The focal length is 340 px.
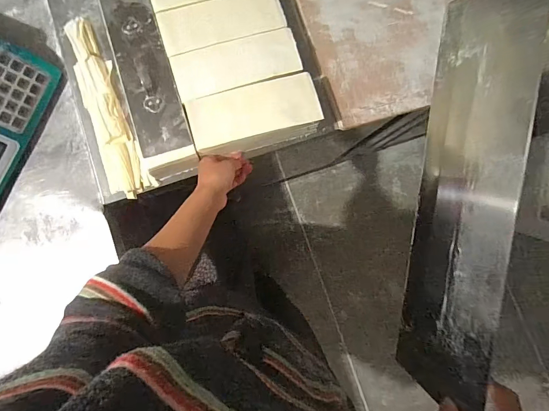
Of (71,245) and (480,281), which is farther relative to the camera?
(71,245)

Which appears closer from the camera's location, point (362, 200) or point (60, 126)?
point (60, 126)

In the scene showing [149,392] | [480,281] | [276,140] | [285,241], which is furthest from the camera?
[285,241]

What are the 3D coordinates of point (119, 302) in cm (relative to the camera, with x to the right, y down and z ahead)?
(-15.4, 9.6, 33.0)

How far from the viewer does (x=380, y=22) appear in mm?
645

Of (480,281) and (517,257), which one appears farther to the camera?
(517,257)

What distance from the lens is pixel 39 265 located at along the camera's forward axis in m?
0.558

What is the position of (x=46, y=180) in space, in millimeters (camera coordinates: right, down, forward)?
(-406, -44, 564)

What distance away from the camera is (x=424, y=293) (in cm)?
43.2

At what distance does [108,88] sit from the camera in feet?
1.839

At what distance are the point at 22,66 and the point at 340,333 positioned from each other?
130.8 cm

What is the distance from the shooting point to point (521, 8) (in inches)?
12.89

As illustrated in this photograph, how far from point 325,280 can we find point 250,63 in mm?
1041

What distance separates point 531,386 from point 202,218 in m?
1.625

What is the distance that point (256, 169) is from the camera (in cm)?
136.1

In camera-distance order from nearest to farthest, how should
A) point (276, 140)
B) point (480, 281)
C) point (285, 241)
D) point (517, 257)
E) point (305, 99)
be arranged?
point (480, 281) < point (305, 99) < point (276, 140) < point (285, 241) < point (517, 257)

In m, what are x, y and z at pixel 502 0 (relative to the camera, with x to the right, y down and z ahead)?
(0.221, -0.202, 0.346)

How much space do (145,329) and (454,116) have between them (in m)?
0.401

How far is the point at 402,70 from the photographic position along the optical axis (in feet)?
2.081

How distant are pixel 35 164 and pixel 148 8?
33.7 centimetres

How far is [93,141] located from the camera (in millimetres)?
569

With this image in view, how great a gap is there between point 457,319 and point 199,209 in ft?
1.051

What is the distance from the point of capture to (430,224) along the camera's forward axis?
42.8cm
